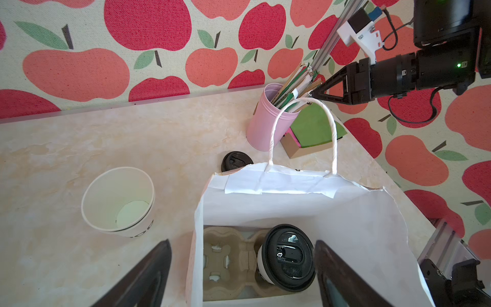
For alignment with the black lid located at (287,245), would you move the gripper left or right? Right.
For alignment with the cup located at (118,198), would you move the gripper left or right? Left.
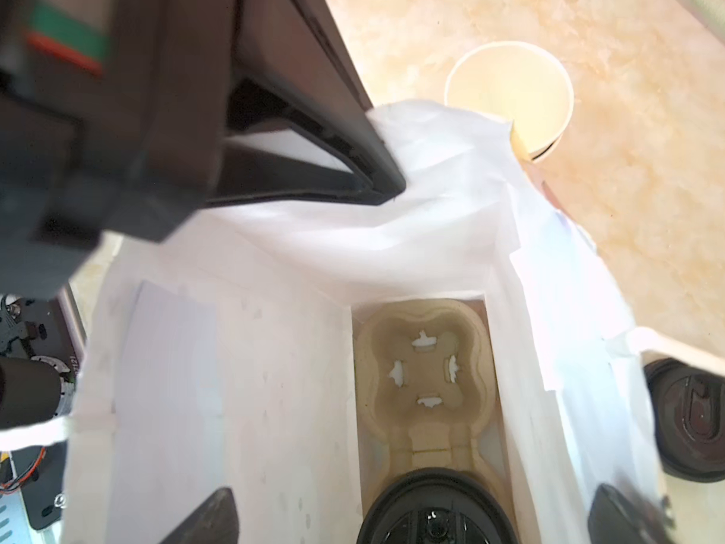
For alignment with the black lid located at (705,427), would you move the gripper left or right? Right.
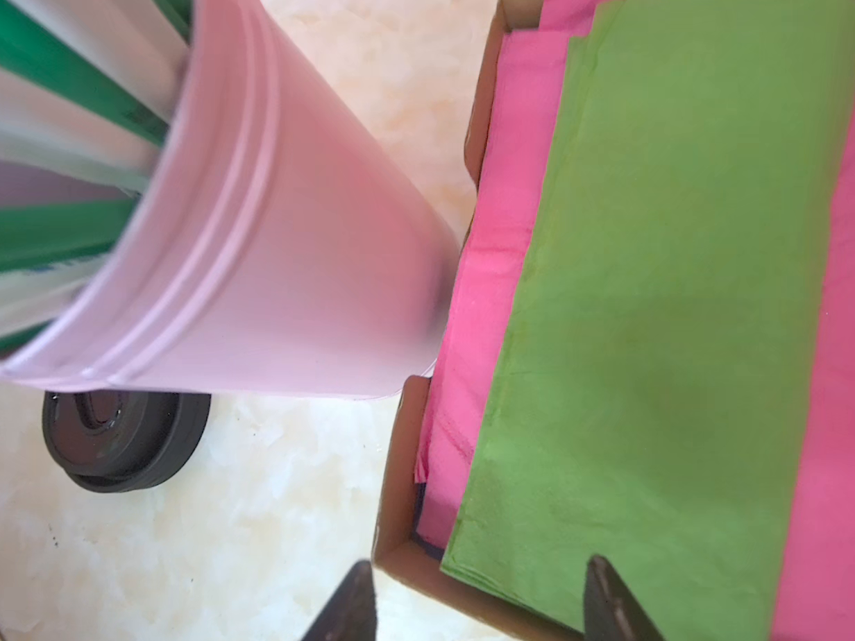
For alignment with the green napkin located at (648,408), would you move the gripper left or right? Right.
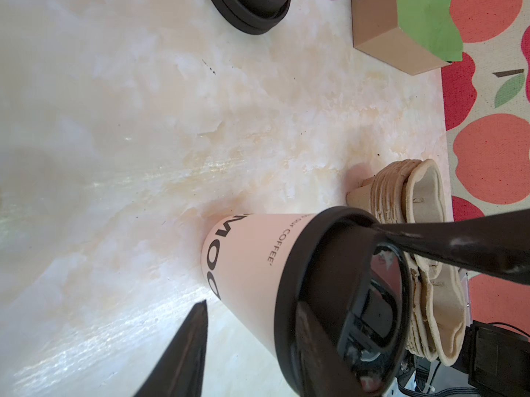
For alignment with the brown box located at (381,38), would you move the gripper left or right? Right.
